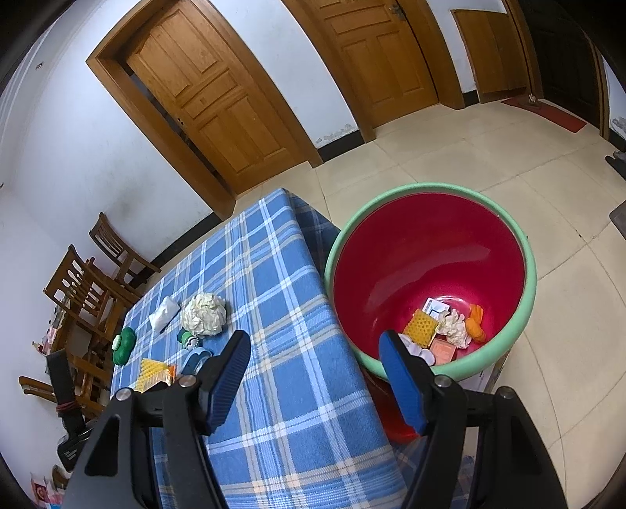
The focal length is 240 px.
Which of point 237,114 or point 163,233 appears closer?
point 237,114

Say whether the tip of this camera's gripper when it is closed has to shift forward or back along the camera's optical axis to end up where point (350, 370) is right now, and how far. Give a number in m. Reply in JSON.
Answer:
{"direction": "forward", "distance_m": 0.049}

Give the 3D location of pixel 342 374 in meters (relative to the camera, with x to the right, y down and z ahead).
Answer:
(0.023, 0.081, 0.179)

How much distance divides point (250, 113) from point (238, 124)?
14.6 centimetres

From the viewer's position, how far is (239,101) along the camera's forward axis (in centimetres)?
144.5

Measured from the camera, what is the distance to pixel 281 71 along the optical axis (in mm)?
1144

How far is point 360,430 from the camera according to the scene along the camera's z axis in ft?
0.47

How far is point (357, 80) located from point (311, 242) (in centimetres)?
169.8

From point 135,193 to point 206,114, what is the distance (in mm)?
898

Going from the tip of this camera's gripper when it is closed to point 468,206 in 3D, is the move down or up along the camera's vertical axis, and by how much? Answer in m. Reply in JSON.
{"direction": "up", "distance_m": 0.119}

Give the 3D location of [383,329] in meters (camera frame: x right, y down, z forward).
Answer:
(0.121, 0.100, 0.401)

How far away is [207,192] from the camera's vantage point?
1.75 m

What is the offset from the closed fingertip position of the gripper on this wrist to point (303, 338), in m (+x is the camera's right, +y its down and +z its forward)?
(-0.011, 0.025, 0.089)

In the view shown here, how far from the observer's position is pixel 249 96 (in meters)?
1.41

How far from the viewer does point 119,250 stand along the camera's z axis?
73.70 inches

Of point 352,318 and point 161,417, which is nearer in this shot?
point 161,417

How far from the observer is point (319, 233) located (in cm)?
51.4

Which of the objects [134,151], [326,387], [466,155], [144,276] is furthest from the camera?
[144,276]

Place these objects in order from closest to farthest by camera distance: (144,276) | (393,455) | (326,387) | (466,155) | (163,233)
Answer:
(393,455) → (326,387) → (466,155) → (163,233) → (144,276)

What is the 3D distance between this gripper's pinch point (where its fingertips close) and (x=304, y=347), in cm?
8.9

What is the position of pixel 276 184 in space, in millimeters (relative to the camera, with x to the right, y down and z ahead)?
(-307, -718, 1855)

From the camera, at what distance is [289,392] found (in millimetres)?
191

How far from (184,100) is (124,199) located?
101.0cm

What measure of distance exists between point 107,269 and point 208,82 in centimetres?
224.7

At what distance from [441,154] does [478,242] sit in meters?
1.18

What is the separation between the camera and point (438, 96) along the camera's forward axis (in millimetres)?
1481
